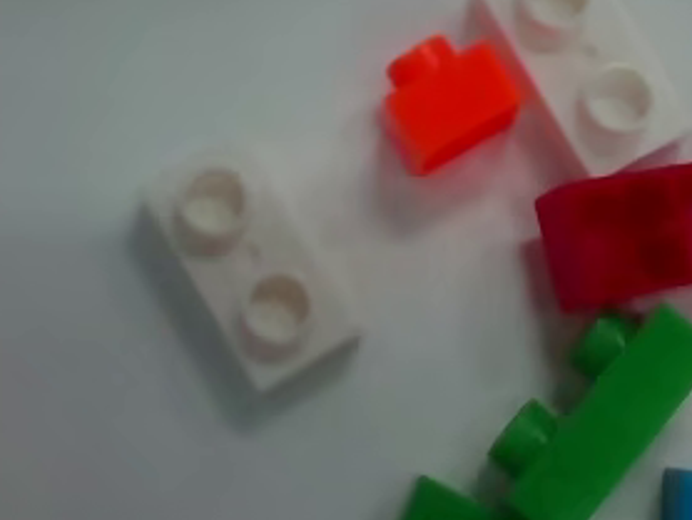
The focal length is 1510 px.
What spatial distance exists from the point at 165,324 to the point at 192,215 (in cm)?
1.7

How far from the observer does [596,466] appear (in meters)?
0.184

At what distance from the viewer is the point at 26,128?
0.663ft

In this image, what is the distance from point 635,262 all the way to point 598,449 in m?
0.023

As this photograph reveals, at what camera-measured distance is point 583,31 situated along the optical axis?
0.640ft

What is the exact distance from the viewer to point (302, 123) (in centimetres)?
20.2

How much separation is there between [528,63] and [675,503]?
57 millimetres

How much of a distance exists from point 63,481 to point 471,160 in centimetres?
6.8

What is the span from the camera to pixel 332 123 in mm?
202

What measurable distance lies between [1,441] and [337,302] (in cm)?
4.7

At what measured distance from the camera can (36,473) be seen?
0.646 feet

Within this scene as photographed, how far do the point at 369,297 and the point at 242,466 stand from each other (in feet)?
0.089

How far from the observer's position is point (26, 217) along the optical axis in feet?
0.659

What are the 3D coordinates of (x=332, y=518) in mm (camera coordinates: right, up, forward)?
(-2, -33, 197)

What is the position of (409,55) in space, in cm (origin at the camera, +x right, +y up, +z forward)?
(0.8, 2.6, 19.3)

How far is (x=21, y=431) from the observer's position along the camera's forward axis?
19.8 cm

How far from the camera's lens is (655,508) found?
19.7 cm

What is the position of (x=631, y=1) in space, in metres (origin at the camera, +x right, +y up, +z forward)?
(0.038, 0.035, 0.204)
